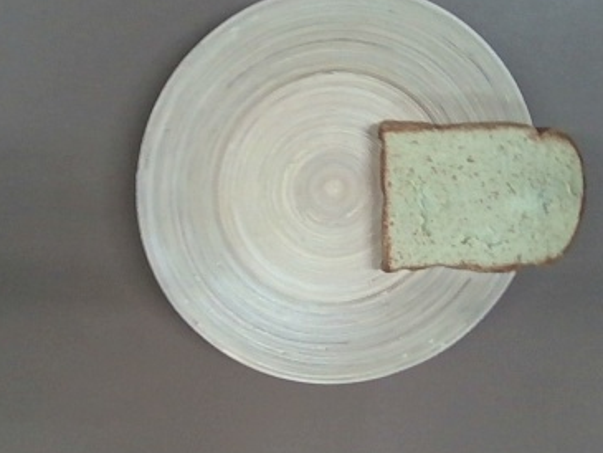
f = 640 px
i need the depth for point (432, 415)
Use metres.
0.583

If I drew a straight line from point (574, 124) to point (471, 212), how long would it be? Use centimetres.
12.4

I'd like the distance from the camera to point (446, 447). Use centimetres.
59.3

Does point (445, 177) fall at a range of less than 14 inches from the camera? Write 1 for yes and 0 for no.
0

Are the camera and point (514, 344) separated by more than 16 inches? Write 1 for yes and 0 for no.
1

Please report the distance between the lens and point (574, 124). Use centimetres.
52.7

